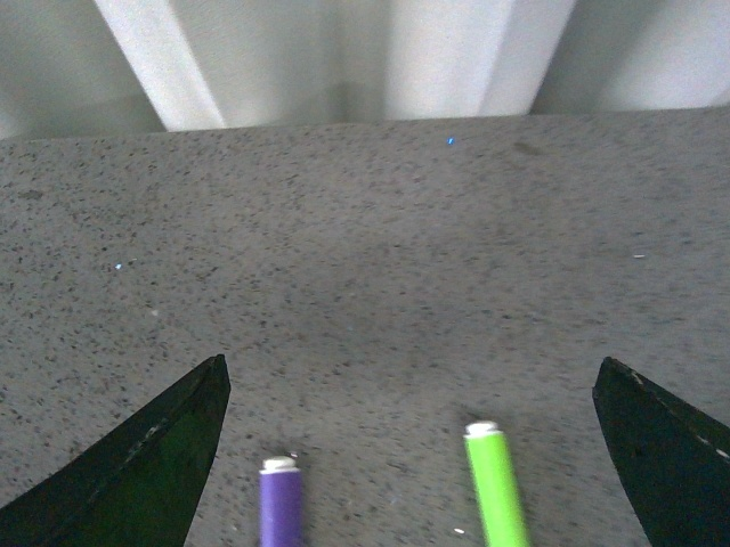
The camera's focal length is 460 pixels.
1. If the gripper moves 0.07 m in the direction it points, is it still short of the purple pen, or not? Reply YES or NO.
NO.
2. need to line the fingers up with the purple pen, which way, left or right?
Left.
